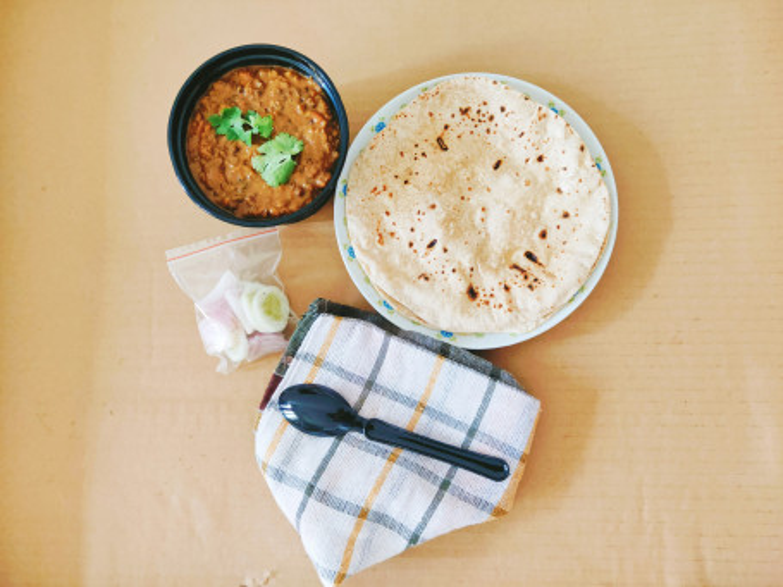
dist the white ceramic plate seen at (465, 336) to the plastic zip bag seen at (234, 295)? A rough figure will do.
It's about 178mm.
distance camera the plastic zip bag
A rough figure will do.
That's 623mm.
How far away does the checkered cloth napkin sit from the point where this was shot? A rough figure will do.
The camera is 592mm from the checkered cloth napkin.
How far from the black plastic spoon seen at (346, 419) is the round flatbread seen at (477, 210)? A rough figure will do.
About 175mm apart.
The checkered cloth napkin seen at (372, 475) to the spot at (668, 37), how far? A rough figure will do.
405mm or so.
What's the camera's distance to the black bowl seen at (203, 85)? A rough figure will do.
Depth: 588mm.
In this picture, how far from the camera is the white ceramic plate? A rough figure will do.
Looks like 590mm.
